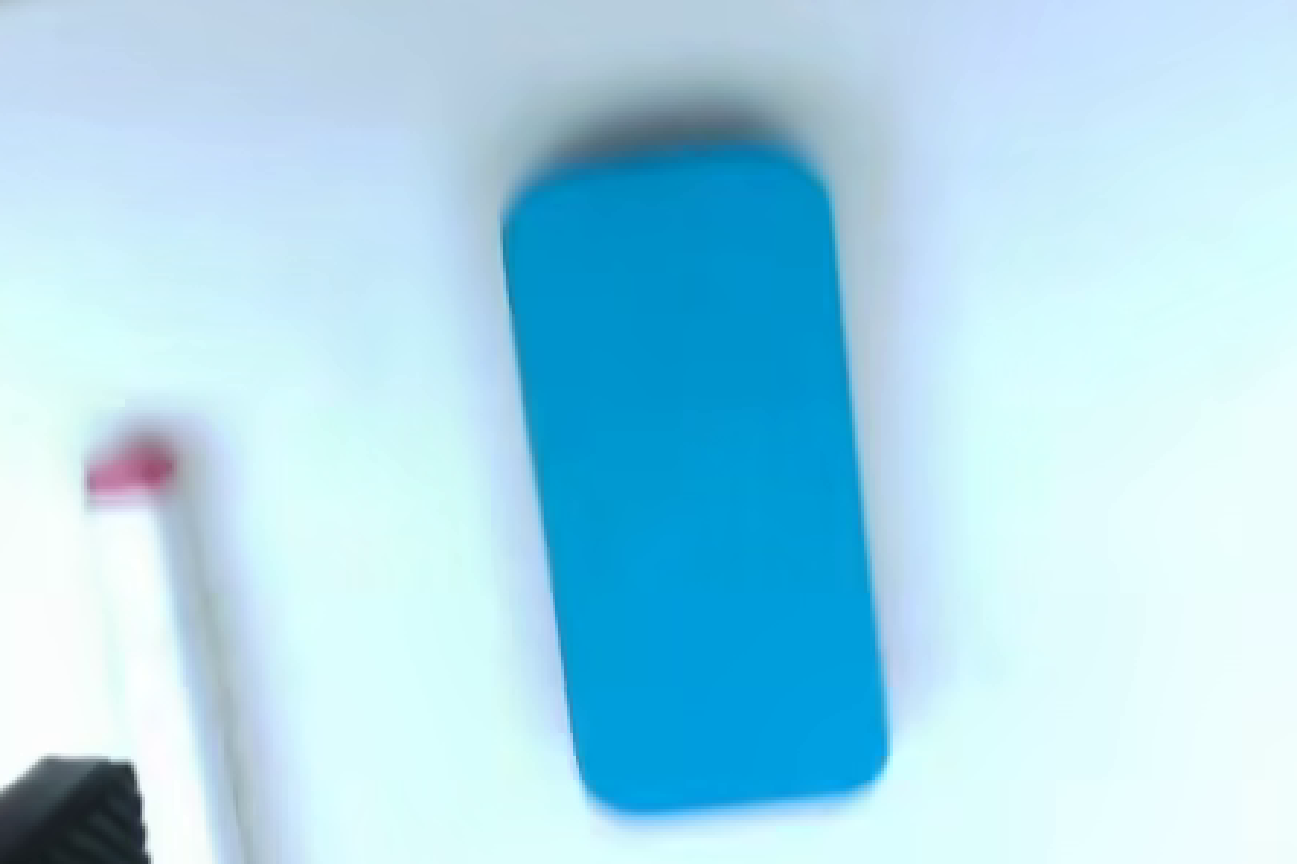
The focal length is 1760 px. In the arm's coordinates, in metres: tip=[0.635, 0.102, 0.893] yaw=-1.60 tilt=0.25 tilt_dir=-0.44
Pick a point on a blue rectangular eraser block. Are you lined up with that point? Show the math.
Blue rectangular eraser block: at (690, 487)
Spot straight below the gripper: (625, 409)
Gap right in the picture: about 0.009 m
Gap up in the picture: about -0.012 m
Picture right, in the arm's axes = (cos(yaw), sin(yaw)) = (cos(-1.60), sin(-1.60)) = (-0.029, -1.000)
Picture up, in the arm's axes = (-sin(yaw), cos(yaw)) = (1.000, -0.029)
Move = gap right * picture right + gap up * picture up = 0.009 * (-0.029, -1.000) + (-0.012) * (1.000, -0.029) = (-0.012, -0.009) m
New position = tip + move = (0.635, 0.102) + (-0.012, -0.009) = (0.623, 0.093) m
Length of the move = sqrt((-0.012)^2 + (-0.009)^2) = 0.015 m
Lined up (within 0.02 m)? 0.015 < 0.02, so yes
